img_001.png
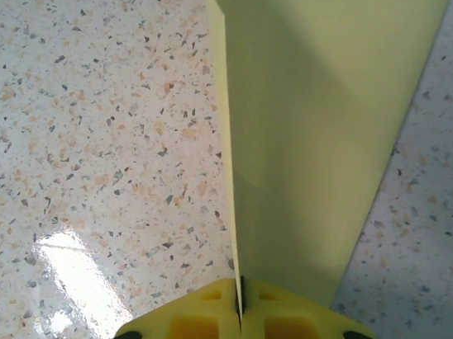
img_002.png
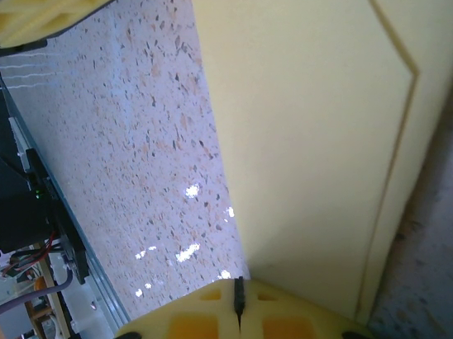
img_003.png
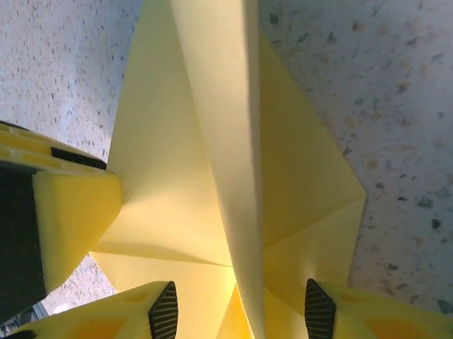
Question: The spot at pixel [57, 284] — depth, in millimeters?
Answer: ~91 millimeters

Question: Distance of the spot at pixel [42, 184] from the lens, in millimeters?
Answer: ~82 millimeters

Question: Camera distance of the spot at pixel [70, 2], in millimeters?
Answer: ~189 millimeters

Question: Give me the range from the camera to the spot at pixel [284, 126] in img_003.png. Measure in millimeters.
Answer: ~101 millimeters

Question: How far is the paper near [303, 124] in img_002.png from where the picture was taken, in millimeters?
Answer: ~61 millimeters

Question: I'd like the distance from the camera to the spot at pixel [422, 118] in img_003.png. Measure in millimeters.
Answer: ~77 millimeters

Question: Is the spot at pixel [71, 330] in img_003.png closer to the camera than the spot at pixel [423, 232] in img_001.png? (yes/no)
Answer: yes

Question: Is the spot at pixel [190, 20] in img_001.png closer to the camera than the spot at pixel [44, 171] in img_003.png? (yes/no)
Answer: no

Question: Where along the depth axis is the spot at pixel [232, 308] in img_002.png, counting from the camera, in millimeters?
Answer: ~71 millimeters

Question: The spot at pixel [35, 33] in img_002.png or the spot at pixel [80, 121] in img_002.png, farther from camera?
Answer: the spot at pixel [80, 121] in img_002.png

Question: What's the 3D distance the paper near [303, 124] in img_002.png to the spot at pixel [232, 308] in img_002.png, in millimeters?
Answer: ~43 millimeters

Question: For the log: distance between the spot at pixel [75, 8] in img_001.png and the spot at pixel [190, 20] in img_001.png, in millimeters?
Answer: ~49 millimeters

